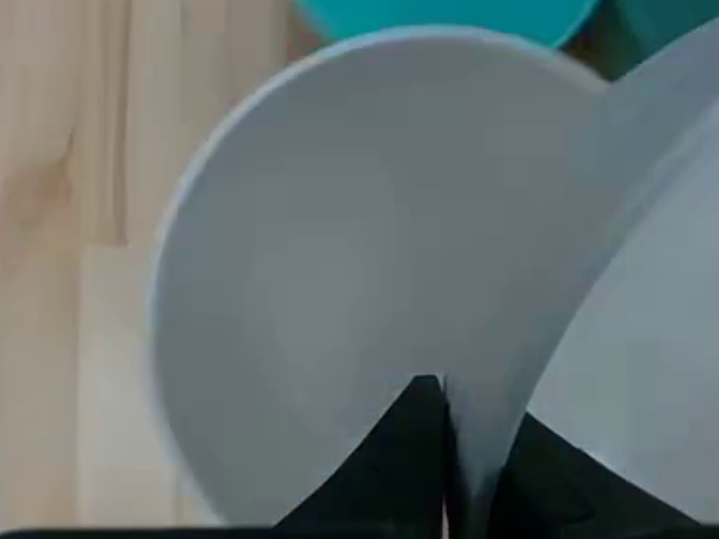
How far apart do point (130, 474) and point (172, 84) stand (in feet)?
0.614

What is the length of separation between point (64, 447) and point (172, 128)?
15.8 cm

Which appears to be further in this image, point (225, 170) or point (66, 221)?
point (66, 221)

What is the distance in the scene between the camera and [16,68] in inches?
11.89

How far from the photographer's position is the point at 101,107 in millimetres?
306

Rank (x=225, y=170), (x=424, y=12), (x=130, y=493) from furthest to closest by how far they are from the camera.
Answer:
(x=424, y=12) > (x=130, y=493) > (x=225, y=170)

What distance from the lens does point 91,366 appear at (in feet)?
0.959

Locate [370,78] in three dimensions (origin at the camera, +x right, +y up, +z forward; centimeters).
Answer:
(0.3, 4.7, 15.6)

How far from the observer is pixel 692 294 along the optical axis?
115mm

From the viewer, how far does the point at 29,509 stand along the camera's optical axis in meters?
0.282

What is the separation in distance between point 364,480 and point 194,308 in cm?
9.2

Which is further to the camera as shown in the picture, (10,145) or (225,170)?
(10,145)

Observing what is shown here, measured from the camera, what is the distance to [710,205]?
108 millimetres

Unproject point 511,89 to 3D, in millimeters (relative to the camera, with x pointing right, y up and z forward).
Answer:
(40, 47, 165)

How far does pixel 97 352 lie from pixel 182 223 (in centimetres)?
17.8

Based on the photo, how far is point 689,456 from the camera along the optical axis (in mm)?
123

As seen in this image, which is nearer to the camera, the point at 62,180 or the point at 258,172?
the point at 258,172

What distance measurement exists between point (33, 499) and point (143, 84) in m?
0.200

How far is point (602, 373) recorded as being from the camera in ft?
0.381

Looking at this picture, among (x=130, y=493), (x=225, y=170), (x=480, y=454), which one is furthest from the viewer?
(x=130, y=493)

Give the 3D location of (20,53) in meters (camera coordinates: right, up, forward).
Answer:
(-0.159, 0.102, 0.303)

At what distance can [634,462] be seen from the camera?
0.396ft

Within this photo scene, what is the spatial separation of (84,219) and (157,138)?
2.04 inches
